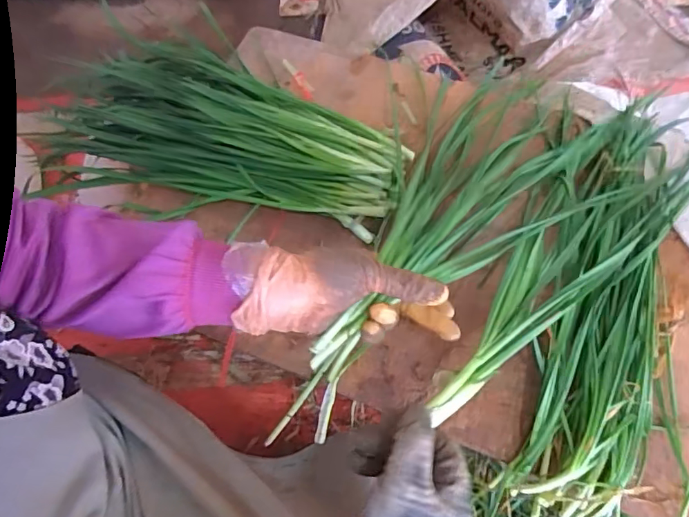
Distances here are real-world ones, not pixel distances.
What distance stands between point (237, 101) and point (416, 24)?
557 mm

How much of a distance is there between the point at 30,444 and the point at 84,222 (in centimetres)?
14.9

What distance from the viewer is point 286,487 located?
1.521ft

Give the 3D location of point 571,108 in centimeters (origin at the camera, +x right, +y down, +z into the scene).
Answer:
(27.1, -17.8, 59.0)

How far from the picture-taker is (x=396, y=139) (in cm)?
53.7

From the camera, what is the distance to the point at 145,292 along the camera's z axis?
0.338 metres

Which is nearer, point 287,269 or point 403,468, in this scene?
point 403,468

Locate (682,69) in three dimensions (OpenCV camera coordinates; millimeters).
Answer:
(660, -369, 967)

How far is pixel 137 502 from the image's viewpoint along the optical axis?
35.3cm

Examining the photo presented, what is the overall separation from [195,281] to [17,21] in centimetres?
122.1

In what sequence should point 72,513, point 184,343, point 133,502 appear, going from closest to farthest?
point 72,513, point 133,502, point 184,343

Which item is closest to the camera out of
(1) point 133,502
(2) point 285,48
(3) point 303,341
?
(1) point 133,502

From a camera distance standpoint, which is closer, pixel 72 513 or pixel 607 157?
pixel 72 513

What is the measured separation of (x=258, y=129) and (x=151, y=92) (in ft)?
0.562

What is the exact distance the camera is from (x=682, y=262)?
1.679ft

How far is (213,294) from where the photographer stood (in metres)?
0.361

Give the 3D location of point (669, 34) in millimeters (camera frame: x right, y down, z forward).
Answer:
(724, -500, 1103)

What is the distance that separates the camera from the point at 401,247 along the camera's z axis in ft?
1.331

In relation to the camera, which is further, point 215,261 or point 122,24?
point 122,24

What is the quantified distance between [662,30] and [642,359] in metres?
0.998

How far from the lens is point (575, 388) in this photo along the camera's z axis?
17.57 inches

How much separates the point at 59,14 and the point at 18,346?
1213 mm

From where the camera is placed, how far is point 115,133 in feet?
1.935
